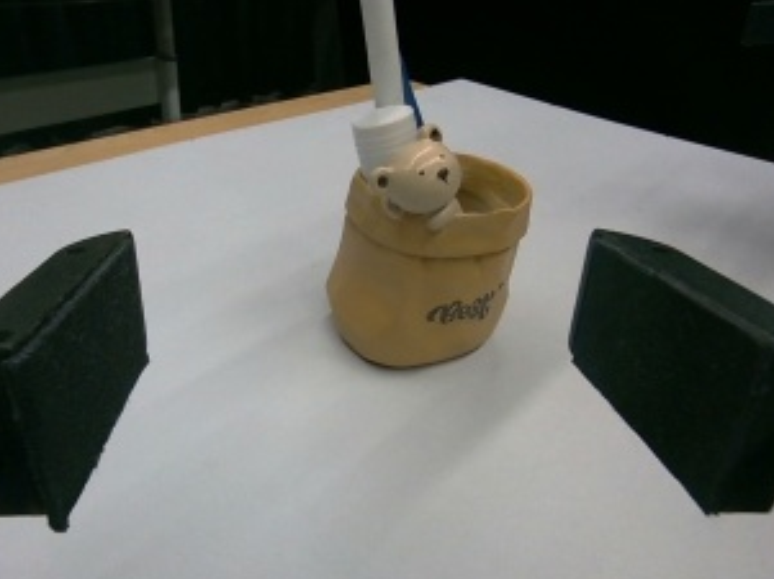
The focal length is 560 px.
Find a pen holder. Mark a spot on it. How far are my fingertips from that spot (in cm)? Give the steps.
Where the fingertips would meet: pixel (343, 264), depth ~ 10.8 cm
Pen holder: pixel (420, 279), depth ~ 22.8 cm
Forward = object depth - fingertip depth = 22.8 - 10.8 = 12.0 cm
Right of the fingertips ~ 3.7 cm
Down from the fingertips ~ 0.1 cm
Distance = sqrt(forward**2 + right**2 + down**2) = sqrt(12.0**2 + 3.7**2 + 0.1**2) = 12.6 cm
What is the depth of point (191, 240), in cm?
34.2
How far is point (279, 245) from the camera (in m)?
0.345
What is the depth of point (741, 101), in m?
0.801
